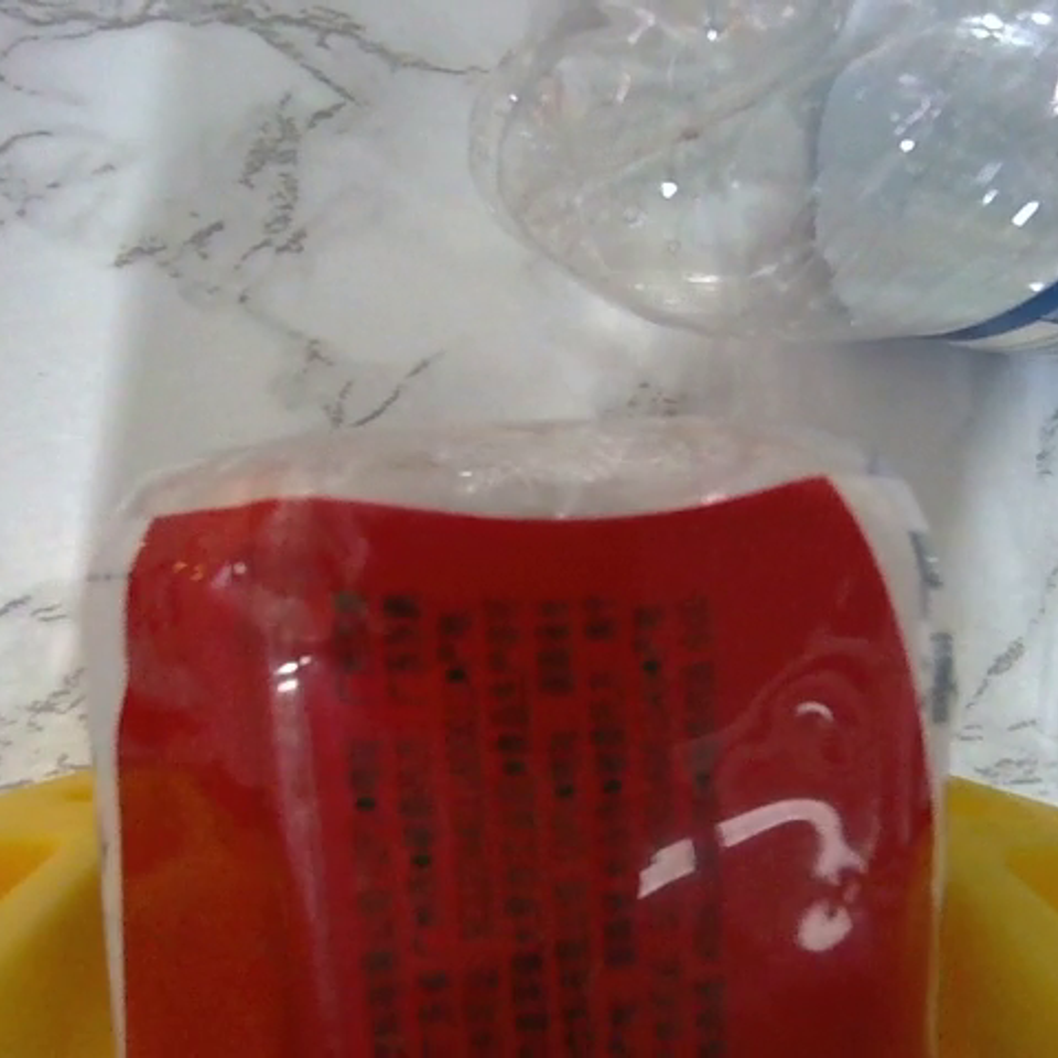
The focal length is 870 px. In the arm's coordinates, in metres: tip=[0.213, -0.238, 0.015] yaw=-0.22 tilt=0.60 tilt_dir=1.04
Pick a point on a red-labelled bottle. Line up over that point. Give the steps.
Red-labelled bottle: at (516, 772)
Spot straight below the gripper: (521, 794)
Offset right in the picture: about -0.009 m
Offset up in the picture: about 0.012 m
Picture right, in the arm's axes = (cos(yaw), sin(yaw)) = (cos(-0.22), sin(-0.22)) = (0.976, -0.218)
Picture up, in the arm's axes = (-sin(yaw), cos(yaw)) = (0.218, 0.976)
Move = offset right * picture right + offset up * picture up = -0.009 * (0.976, -0.218) + 0.012 * (0.218, 0.976) = (-0.006, 0.014) m
Target = tip + move = (0.213, -0.238) + (-0.006, 0.014) = (0.207, -0.224) m
Distance to move = sqrt((-0.006)^2 + 0.014^2) = 0.015 m
Lined up already (within 0.02 m)? 0.015 < 0.02, so yes
